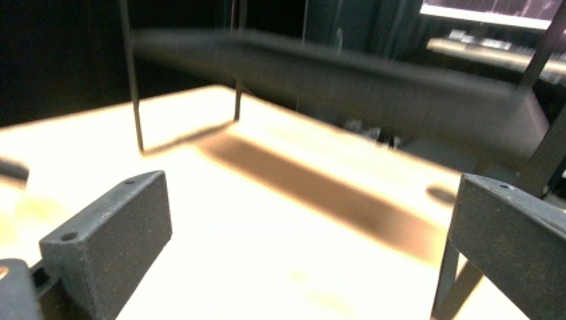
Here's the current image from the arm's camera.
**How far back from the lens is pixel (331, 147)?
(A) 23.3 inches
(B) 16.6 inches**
B

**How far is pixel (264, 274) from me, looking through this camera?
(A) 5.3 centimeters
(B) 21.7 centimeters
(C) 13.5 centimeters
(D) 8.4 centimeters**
B

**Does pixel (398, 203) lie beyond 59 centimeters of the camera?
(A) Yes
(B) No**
B

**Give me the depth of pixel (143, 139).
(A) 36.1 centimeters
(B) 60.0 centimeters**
A

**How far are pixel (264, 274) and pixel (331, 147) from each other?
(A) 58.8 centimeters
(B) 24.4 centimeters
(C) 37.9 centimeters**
B

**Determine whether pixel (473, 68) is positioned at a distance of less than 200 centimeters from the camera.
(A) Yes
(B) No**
A

